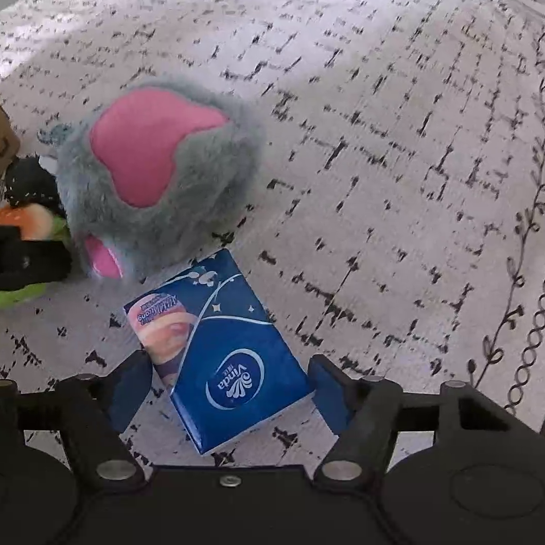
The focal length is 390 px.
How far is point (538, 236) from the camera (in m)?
0.175
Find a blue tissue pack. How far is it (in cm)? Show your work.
Position in the image: (228, 369)
Edges: (162, 380), (268, 320)
Size in the image = √((268 − 162)² + (380 − 320)²) = 122 px
True size ≈ 4.2 cm
Depth = focal length × true size ÷ size in the image = 390 × 4.2 ÷ 122 = 13.4 cm
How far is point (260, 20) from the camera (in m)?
0.279
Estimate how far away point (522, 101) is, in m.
0.222
